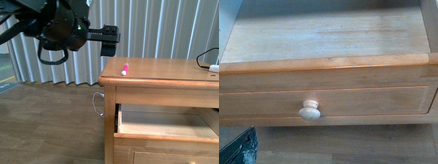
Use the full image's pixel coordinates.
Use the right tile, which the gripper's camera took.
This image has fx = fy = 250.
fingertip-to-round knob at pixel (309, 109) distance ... 201 mm
